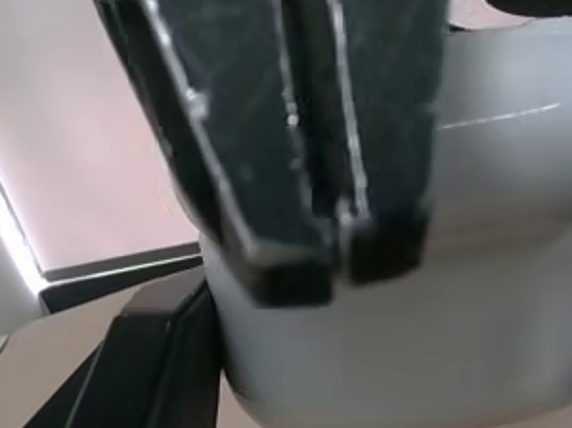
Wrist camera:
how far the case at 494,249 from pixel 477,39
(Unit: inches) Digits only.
0.9
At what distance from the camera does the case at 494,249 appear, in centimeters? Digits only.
8.0
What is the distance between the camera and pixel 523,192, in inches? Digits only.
2.8
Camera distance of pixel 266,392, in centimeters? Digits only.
9.0
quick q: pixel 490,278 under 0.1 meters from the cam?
yes
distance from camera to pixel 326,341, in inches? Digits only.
3.4
